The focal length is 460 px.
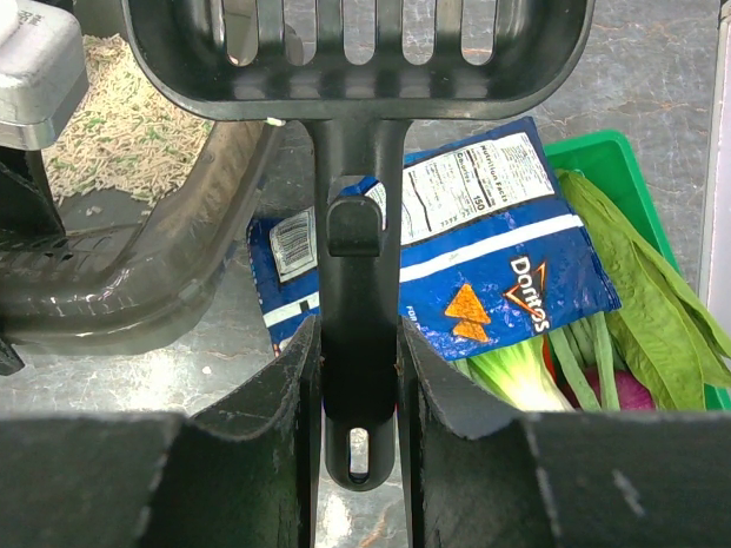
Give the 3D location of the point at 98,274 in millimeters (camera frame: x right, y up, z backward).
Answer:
(-129, 0, -220)

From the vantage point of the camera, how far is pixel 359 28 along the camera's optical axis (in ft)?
1.60

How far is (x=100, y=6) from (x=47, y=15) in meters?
0.38

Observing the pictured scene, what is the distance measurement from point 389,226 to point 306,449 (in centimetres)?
5.8

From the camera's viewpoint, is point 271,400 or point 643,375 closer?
point 271,400

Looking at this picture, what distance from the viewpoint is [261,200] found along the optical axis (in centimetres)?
44.8

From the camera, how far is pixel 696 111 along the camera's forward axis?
1.676 ft

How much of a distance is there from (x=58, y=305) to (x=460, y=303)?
0.860 ft

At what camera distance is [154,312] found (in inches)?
8.69

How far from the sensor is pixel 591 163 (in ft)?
1.45

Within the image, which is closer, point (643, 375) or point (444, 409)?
point (444, 409)

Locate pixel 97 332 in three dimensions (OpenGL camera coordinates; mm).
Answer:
(-126, -28, -215)

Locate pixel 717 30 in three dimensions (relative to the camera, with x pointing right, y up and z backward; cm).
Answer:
(41.3, 28.6, -53.3)

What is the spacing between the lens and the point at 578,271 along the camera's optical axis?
36.4cm

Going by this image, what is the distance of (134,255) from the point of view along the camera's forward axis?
22.2 centimetres

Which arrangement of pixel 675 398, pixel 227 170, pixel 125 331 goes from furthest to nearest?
pixel 675 398 > pixel 227 170 > pixel 125 331

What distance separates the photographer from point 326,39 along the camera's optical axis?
0.395 feet

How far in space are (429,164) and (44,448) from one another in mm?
370

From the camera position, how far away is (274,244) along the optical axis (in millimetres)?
400

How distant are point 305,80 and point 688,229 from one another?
0.52 meters

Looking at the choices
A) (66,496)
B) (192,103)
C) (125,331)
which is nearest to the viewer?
(66,496)

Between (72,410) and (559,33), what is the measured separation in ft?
1.50

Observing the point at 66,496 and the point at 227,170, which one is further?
the point at 227,170
